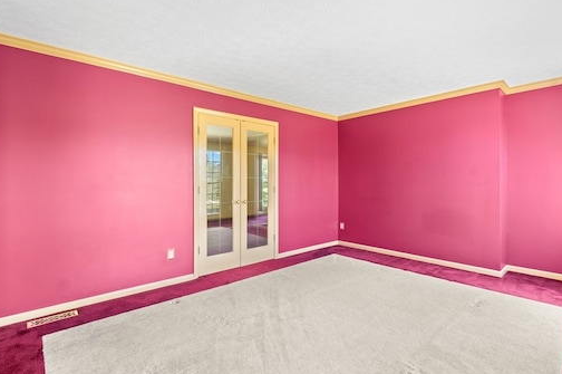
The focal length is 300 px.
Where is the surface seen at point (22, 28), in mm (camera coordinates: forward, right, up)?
(2599, -2247, 1385)

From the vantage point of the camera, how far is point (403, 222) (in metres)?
5.01

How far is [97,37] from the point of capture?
109 inches

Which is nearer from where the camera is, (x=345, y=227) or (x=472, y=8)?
(x=472, y=8)

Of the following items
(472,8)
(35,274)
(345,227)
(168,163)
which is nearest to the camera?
(472,8)

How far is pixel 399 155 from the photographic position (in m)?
5.03

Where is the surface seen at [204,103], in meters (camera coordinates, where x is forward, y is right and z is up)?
(4.11, -1.05, 1.17)

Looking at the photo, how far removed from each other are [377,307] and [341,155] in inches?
137

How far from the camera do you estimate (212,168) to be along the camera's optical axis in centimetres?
425

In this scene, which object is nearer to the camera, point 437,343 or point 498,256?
point 437,343

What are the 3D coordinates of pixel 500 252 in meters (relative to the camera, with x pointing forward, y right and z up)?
(4.00, 3.00, -0.89)

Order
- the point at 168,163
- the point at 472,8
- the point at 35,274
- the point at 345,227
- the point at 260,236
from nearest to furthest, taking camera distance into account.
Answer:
the point at 472,8 < the point at 35,274 < the point at 168,163 < the point at 260,236 < the point at 345,227

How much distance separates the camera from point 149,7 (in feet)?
7.44

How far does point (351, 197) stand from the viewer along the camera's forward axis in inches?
230

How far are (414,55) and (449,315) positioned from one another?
267cm

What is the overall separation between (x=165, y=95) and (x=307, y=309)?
3044mm

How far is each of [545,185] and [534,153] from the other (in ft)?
1.49

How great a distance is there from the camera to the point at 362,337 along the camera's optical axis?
8.21 feet

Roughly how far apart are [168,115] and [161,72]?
526mm

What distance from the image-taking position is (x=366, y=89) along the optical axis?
4.27 meters

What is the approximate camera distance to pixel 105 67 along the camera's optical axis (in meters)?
3.30

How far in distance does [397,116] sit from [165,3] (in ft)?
13.2

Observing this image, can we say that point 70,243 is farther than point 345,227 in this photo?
No
